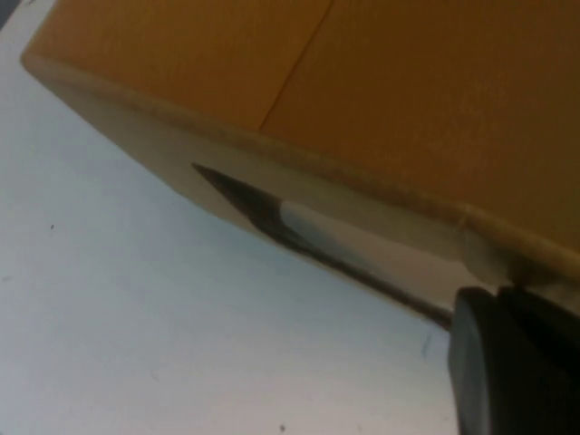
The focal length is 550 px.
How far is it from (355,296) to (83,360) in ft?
0.66

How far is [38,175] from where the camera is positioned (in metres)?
0.49

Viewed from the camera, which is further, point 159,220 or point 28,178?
point 28,178

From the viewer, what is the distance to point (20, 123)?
53.0 cm

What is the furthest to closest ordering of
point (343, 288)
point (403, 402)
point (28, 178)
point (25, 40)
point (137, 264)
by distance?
point (25, 40)
point (28, 178)
point (137, 264)
point (343, 288)
point (403, 402)

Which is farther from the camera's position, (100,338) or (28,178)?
(28,178)

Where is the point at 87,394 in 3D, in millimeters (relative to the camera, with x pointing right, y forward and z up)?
(-135, 383, -119)

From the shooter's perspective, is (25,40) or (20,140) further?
(25,40)

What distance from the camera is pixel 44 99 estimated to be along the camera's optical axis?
54.0 cm

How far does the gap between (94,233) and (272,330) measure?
176 millimetres

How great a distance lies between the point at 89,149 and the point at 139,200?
8.3 cm

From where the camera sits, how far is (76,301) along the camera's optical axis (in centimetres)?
42.1

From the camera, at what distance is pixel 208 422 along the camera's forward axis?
14.01 inches

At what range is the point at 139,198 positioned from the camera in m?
0.46

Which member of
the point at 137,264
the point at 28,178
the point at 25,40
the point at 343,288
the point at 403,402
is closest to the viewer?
the point at 403,402

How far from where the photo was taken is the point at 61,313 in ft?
1.38

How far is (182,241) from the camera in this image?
0.43 meters

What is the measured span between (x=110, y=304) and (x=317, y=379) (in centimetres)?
16.8

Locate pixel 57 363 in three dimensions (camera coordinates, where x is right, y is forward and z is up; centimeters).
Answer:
(-16.3, 40.0, -10.2)

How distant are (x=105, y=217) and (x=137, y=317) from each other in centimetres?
9.9

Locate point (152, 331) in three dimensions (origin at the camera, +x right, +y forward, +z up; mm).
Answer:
(-94, 395, -77)

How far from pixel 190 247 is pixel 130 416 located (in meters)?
0.13

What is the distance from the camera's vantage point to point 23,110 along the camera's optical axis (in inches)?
21.21
